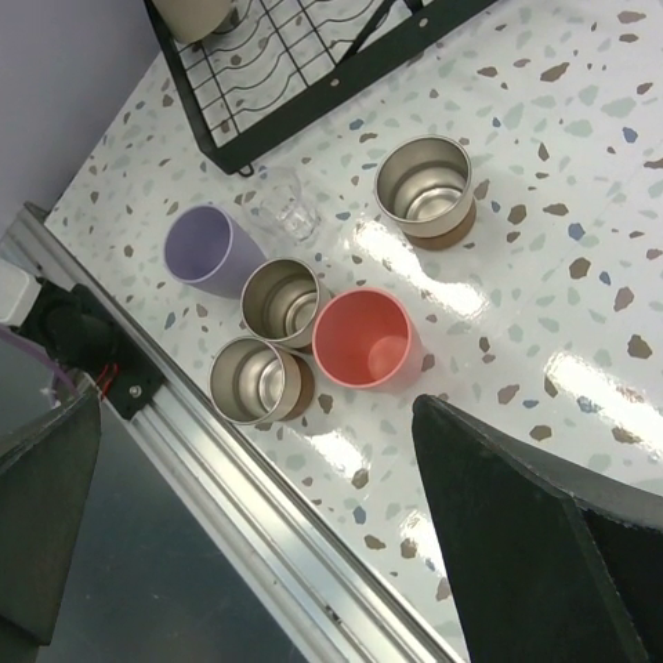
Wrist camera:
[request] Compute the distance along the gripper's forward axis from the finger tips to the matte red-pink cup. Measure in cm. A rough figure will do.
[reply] About 22 cm
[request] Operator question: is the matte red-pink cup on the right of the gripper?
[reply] Yes
